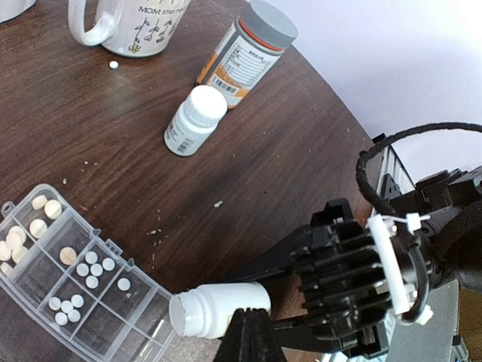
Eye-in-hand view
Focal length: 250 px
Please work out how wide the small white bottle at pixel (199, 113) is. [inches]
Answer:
1.2
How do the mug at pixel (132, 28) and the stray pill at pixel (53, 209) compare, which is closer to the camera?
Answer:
stray pill
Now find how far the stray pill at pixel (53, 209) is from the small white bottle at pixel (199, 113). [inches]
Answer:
4.7
